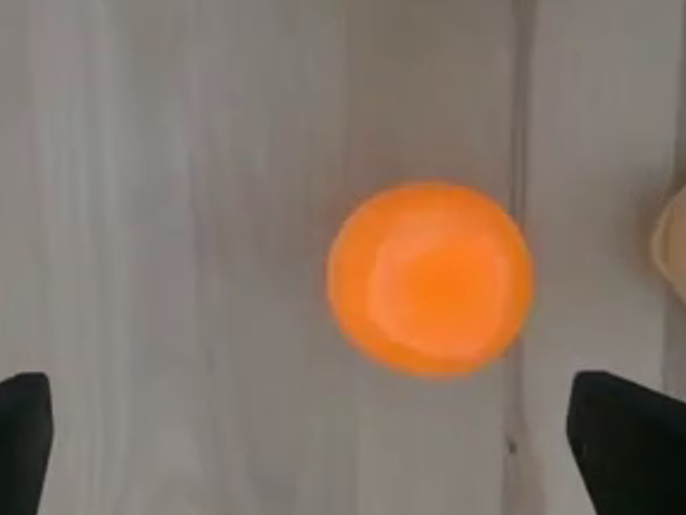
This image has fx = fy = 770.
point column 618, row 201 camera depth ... 236 mm
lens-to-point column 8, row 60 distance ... 214 mm
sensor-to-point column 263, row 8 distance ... 218 mm
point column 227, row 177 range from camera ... 225 mm
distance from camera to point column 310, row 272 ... 232 mm
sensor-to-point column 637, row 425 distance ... 96 mm
